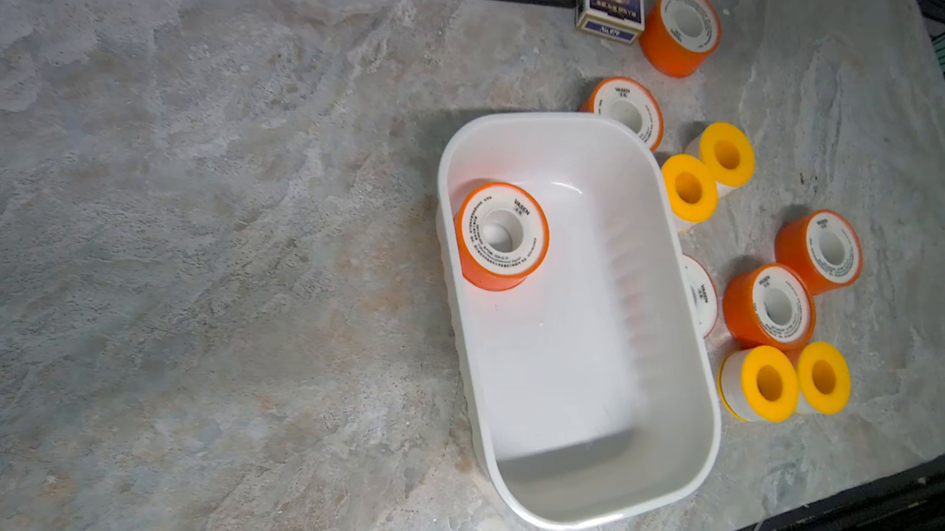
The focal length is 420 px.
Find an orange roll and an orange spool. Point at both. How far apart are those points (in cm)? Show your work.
Orange roll: pixel (770, 314), depth ≈ 36.2 cm
Orange spool: pixel (820, 249), depth ≈ 37.8 cm
Difference across the image ≈ 8.0 cm
Depth difference = 37.8 − 36.2 = 1.6 cm
Total distance = √(difference across the image² + depth difference²) = √(8.0² + 1.6²) = 8.2 cm
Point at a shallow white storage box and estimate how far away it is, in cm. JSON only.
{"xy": [583, 350], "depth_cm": 32.0}
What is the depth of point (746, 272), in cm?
37.0
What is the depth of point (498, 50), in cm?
35.4
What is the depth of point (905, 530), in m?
0.36
